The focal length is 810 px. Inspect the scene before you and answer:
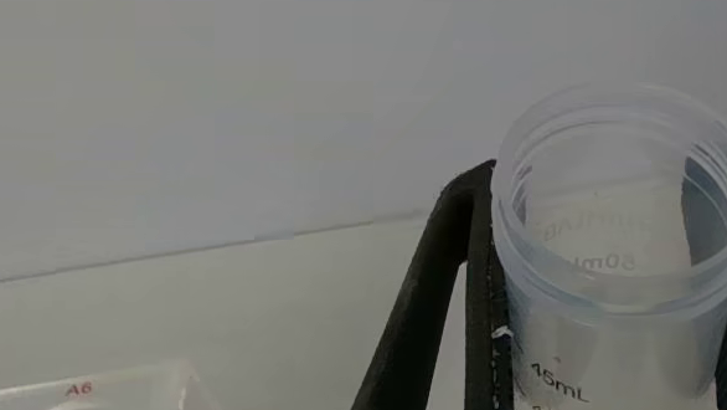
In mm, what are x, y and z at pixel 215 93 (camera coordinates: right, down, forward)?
(-46, -36, 277)

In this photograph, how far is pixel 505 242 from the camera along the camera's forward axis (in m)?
0.100

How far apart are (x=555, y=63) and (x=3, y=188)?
192mm

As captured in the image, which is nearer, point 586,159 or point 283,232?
point 586,159

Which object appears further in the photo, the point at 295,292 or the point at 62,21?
the point at 295,292

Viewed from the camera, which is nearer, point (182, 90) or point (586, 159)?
point (586, 159)

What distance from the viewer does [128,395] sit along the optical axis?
0.217 metres

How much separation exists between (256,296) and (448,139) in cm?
9.3

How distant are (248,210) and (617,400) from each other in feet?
0.758

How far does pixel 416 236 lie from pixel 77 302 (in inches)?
5.05

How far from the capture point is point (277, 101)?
0.281m

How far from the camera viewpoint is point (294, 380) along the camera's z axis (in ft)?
0.942

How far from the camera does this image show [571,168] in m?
0.114

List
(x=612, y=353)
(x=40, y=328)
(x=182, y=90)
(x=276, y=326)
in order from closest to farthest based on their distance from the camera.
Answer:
1. (x=612, y=353)
2. (x=182, y=90)
3. (x=276, y=326)
4. (x=40, y=328)

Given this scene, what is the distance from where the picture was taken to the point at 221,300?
1.043 ft

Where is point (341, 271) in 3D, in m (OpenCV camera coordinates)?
(-0.007, 0.025, 0.316)

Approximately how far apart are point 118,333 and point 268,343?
0.056 metres

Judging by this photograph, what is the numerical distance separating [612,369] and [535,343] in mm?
10

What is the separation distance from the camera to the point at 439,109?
0.285 metres

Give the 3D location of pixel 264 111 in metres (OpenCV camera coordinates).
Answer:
(-0.031, -0.031, 0.283)

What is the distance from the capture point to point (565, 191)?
11.6 cm

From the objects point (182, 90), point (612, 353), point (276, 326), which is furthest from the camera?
point (276, 326)

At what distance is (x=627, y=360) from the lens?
0.095m
